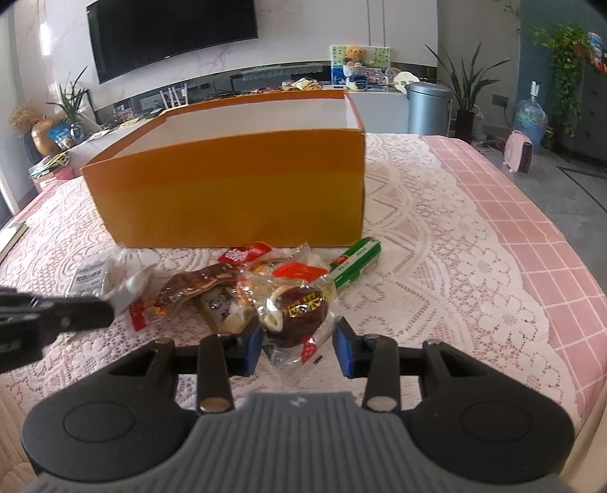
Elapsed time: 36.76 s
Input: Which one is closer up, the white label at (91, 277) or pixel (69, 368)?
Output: Pixel (69, 368)
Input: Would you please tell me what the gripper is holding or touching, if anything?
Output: The gripper appears to have a clear-wrapped package with a dark brown round item between its fingertips.
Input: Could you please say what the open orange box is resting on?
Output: On a lace-covered table.
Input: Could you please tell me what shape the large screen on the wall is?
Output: The large screen on the wall is rectangular.
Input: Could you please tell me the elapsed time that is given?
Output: 36.76 s
